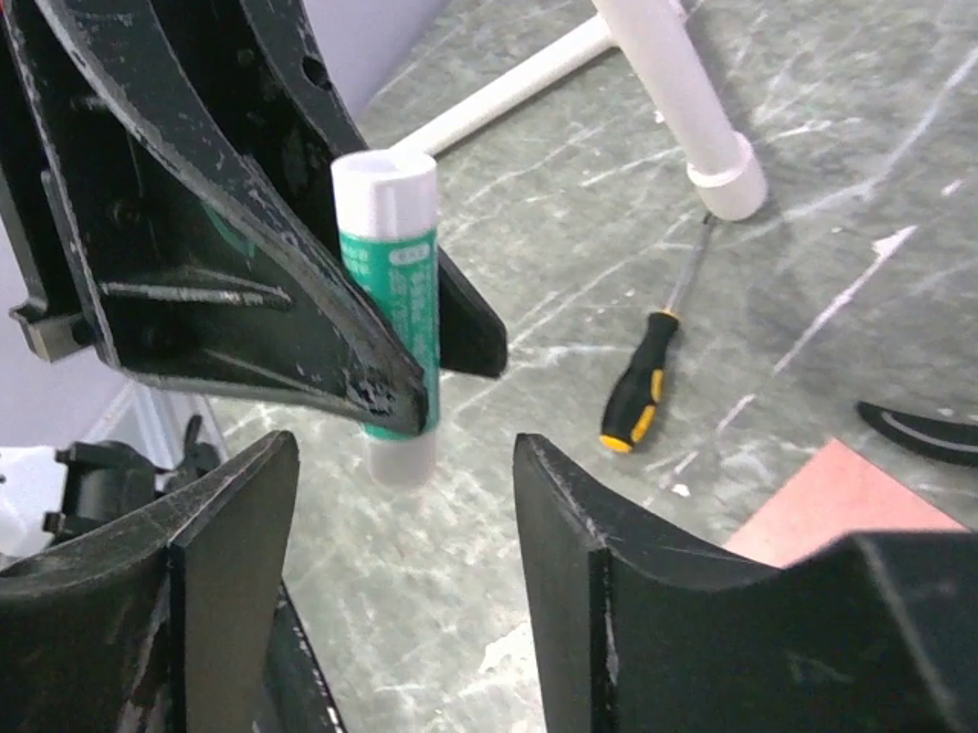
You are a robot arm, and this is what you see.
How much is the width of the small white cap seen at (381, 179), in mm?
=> Maybe 19mm.
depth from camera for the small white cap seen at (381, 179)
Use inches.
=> 4.7in, roughly.
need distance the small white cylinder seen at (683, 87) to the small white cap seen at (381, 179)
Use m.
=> About 0.247m, straight-line.
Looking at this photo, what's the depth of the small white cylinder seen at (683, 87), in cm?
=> The small white cylinder seen at (683, 87) sits about 30.8cm away.
